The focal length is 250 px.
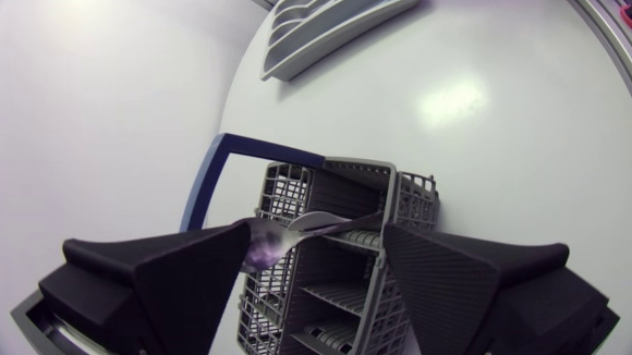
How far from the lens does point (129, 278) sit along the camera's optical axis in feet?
0.123

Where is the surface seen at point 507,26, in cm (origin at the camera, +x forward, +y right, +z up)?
(19.5, 24.2, 18.5)

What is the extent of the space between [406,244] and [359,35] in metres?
0.399

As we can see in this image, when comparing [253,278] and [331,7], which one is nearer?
[253,278]

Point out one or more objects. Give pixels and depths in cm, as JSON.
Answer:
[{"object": "spoon", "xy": [316, 218], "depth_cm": 19.1}, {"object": "basket", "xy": [414, 194], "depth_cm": 17.3}]

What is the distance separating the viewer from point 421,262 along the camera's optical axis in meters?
0.077

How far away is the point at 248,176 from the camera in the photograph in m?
0.525

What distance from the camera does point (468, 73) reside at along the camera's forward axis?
0.771 ft

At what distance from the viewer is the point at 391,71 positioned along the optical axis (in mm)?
318

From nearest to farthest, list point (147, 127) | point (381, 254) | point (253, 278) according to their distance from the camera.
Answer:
point (381, 254)
point (253, 278)
point (147, 127)

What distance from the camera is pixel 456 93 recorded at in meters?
0.244

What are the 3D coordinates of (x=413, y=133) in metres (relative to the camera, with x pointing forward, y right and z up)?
(0.278, 0.117, 0.052)

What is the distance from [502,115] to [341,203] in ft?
0.643

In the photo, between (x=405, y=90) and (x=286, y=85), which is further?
(x=286, y=85)

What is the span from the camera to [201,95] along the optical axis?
0.728 m

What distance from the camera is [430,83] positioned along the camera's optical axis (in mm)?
271

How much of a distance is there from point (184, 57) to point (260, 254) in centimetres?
81.7

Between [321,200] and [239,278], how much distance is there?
1.168ft
